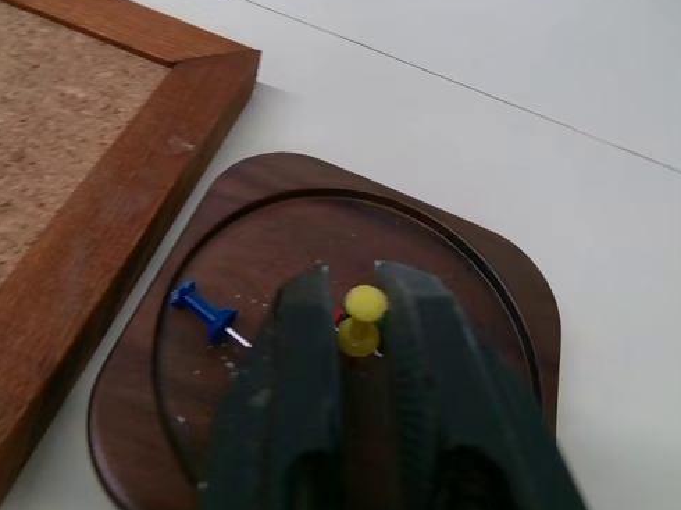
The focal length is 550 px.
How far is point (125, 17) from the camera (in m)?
0.155
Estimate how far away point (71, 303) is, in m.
0.104
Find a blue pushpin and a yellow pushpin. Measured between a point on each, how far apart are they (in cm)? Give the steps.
Blue pushpin: pixel (218, 318), depth ≈ 11.2 cm
Yellow pushpin: pixel (364, 302), depth ≈ 9.1 cm
Gap in the image plane ≈ 2.8 cm
Depth gap = 11.2 - 9.1 = 2.1 cm
Straight-line distance = √(gap in the image plane² + depth gap²) = √(2.8² + 2.1²) = 3.5 cm
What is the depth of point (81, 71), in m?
0.141
